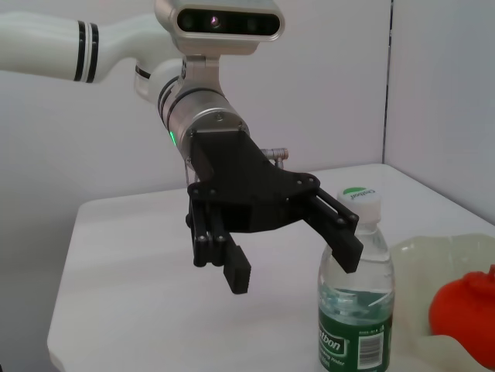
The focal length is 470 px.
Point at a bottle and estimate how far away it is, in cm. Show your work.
Pixel: (356, 302)
Endpoints: (318, 279), (393, 279)
Apparent size = 393 − 318 = 75 px
Actual size ≈ 5.7 cm
Distance from the camera = focal length × actual size ÷ apparent size = 470 × 5.7 ÷ 75 = 35.7 cm
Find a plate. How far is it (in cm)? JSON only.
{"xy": [433, 252], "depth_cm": 52.7}
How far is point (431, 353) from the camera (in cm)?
40.8
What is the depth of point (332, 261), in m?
0.361
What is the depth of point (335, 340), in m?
0.371
